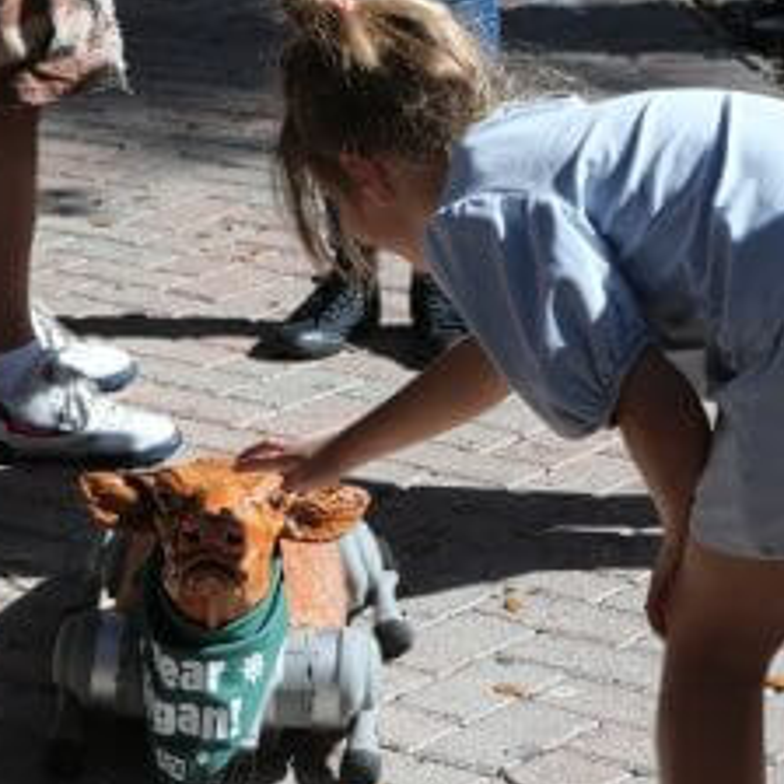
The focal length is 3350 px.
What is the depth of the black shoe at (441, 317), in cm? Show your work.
Edge pixels: (413, 275), (457, 342)
Physical size across the view ≈ 16.1 cm
Size in pixels = √((457 - 413)² + (342 - 275)²) = 80 px
Distance = focal length · physical size / size in pixels = 3350 · 16.1 / 80 = 674.2 cm
